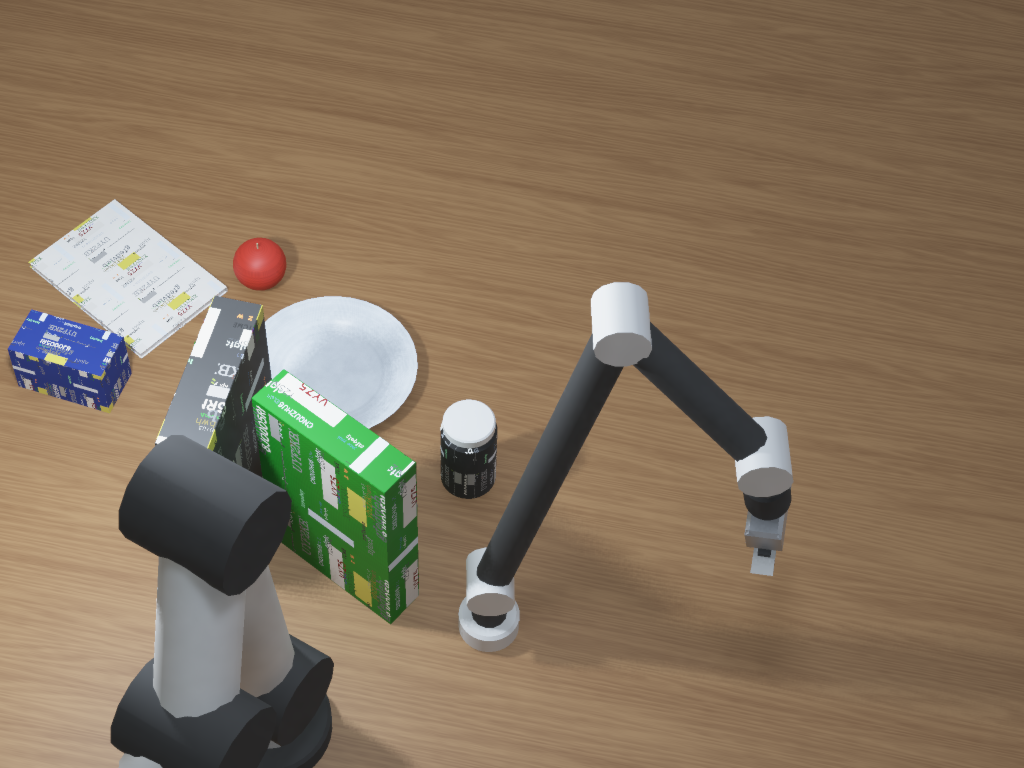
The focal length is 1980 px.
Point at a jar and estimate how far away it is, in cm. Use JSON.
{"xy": [468, 449], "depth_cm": 237.9}
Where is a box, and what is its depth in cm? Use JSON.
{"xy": [70, 361], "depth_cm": 247.5}
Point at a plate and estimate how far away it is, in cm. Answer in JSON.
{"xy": [345, 354], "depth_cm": 259.0}
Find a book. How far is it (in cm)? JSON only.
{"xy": [128, 277], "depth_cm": 264.6}
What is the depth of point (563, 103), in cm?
286.7
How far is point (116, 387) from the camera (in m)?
2.527
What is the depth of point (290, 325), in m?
2.602
